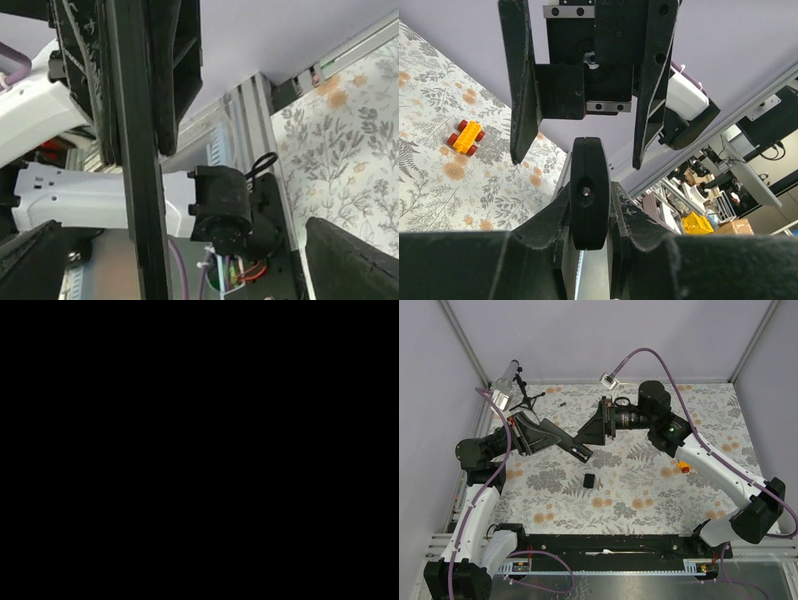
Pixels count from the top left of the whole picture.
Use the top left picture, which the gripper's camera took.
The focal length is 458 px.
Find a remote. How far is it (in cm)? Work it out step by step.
Location: (143, 216)
Edge pixels: (125, 185), (162, 181)
Apparent size = sqrt((162 - 125)^2 + (185 - 181)^2) = 37 px
Real size ≈ 1.2 cm
Distance from the camera = focal length * real size / apparent size = 458 * 1.2 / 37 = 14.9 cm
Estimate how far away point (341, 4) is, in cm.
67.9
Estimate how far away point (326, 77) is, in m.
0.68
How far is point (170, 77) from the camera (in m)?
0.17
